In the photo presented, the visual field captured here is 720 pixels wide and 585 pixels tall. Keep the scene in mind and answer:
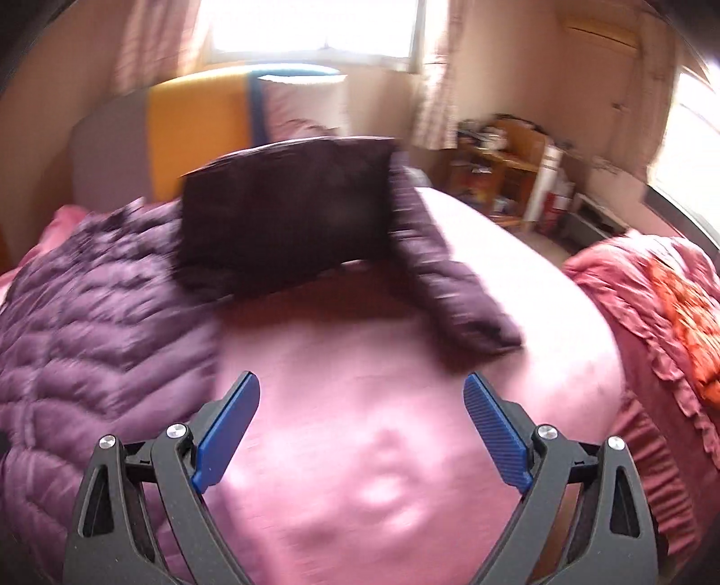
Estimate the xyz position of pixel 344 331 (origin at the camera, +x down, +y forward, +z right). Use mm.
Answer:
(21, 205, -11)

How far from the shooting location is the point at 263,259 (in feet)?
0.773

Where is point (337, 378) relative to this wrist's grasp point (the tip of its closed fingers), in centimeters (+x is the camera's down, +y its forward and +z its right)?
(1.1, 4.3, -1.5)

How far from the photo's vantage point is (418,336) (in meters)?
0.207

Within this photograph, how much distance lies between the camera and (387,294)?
24.4cm

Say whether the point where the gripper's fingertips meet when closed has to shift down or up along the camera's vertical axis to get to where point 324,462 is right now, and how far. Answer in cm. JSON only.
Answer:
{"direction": "down", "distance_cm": 4.7}

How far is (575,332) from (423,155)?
5.247 ft

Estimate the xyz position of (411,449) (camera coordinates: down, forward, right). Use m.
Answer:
(0.080, 0.136, 0.029)

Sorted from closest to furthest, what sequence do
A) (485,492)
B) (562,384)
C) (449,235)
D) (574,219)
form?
1. (485,492)
2. (562,384)
3. (449,235)
4. (574,219)

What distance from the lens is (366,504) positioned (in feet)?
0.368

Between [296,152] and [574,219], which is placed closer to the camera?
[296,152]

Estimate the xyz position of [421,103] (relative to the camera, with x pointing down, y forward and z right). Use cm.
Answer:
(-109.9, 121.8, 34.6)

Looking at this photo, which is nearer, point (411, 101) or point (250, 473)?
point (250, 473)

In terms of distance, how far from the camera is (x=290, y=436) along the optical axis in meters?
0.137

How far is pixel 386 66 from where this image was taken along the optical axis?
1099mm

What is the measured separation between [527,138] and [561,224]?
0.834m

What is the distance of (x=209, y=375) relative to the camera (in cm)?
15.6

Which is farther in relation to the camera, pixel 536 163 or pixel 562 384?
pixel 536 163

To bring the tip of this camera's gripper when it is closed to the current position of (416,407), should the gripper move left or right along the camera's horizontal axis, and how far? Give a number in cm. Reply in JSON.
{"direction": "right", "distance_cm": 3.4}

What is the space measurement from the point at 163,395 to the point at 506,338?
0.239 m

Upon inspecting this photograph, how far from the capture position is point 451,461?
130mm

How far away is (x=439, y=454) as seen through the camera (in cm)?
13.3

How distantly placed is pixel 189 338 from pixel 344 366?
0.372ft

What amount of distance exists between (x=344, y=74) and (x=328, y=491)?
1.521m

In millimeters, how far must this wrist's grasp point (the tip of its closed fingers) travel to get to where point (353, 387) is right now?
42

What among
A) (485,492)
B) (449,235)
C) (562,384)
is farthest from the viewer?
(449,235)

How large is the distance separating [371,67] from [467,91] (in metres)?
0.744
